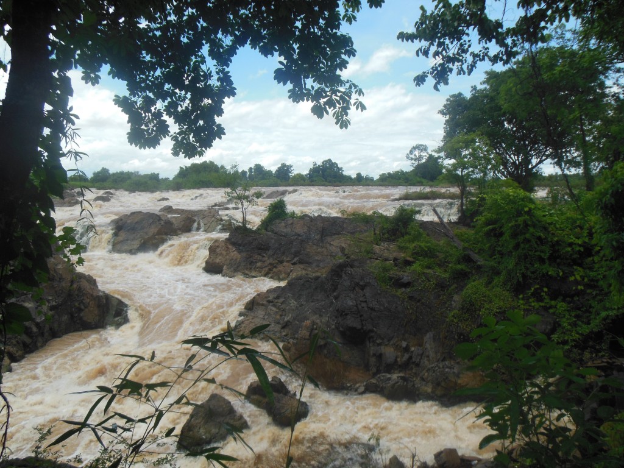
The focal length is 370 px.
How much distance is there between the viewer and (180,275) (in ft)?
48.6

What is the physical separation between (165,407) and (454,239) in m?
9.98

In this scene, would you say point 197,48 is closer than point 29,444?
Yes

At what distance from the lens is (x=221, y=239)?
55.1 feet

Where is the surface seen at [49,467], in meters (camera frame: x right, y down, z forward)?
(-1.64, 1.46, 2.34)

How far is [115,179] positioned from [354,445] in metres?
44.0

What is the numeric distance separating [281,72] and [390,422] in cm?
567

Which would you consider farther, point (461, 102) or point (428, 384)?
point (461, 102)

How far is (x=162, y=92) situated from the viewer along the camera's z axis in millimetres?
3359

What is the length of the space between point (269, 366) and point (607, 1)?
7.65 metres

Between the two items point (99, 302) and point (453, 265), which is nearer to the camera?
point (453, 265)

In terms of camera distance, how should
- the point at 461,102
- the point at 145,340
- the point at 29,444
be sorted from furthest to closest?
the point at 461,102 → the point at 145,340 → the point at 29,444

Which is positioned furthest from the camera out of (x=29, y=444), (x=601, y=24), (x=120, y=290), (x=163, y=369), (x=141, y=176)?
(x=141, y=176)

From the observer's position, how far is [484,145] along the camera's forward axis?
14.5 m

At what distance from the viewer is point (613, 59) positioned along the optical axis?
20.8 feet

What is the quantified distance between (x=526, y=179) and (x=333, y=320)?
1712 cm

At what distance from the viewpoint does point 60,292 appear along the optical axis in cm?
1025

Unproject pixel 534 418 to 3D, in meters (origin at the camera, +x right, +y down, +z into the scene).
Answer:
(0.81, 0.67, 1.37)

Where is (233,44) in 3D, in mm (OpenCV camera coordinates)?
(-679, -1634, 3223)

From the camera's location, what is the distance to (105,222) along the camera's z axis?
21156 millimetres

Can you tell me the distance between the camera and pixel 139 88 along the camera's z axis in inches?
131

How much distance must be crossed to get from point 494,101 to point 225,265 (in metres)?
16.7

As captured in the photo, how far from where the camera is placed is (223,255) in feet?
50.1
